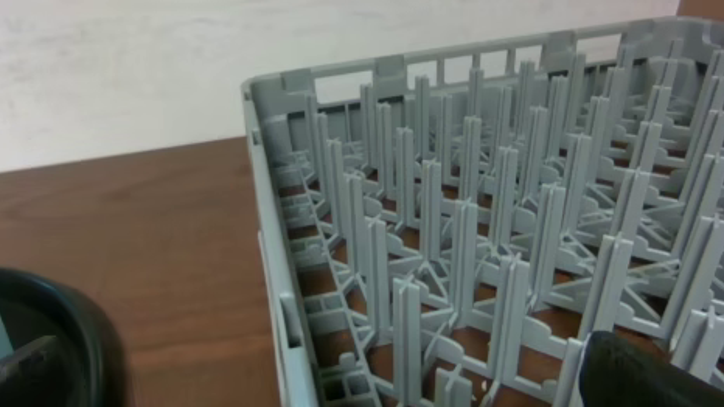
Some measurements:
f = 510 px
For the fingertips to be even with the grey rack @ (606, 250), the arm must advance 13.6cm.
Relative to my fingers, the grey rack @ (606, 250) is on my right.
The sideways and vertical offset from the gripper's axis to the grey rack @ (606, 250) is 13.4cm right and 5.3cm down.
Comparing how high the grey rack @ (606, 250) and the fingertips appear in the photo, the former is higher.
